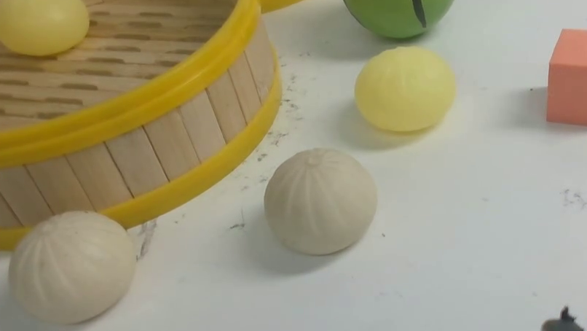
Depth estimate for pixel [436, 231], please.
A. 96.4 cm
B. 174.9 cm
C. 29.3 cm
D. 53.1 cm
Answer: C
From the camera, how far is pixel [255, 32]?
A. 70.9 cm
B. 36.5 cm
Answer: B
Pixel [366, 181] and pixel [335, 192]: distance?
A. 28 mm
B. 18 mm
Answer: B
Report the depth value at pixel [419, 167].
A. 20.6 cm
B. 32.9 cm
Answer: B
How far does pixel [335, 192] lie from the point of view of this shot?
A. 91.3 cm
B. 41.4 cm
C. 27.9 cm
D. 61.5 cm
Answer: C
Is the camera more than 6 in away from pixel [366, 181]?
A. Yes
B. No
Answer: A
